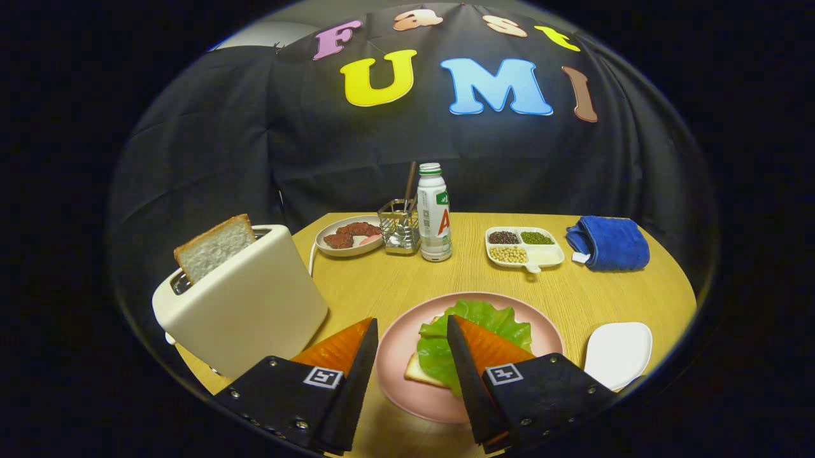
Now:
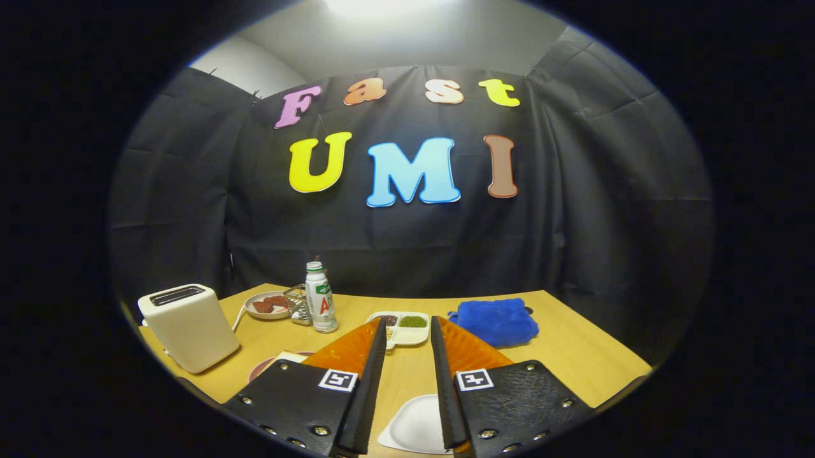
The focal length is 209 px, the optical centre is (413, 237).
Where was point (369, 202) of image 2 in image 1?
[453, 110]
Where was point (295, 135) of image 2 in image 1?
[343, 60]
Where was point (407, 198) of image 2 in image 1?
[497, 107]
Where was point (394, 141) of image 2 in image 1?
[469, 57]
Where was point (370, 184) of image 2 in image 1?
[451, 93]
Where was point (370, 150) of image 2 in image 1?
[444, 63]
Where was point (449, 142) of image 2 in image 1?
[530, 64]
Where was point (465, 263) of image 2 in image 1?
[557, 181]
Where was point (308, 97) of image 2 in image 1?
[347, 29]
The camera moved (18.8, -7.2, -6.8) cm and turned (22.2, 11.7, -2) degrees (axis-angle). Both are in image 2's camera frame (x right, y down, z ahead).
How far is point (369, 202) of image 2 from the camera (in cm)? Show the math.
In image 1: (453, 110)
Lens distortion: too large to triangulate
Estimated depth ≈ 80.4 cm
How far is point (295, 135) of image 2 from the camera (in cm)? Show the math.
In image 1: (343, 60)
Lens distortion: too large to triangulate
Estimated depth ≈ 81.6 cm
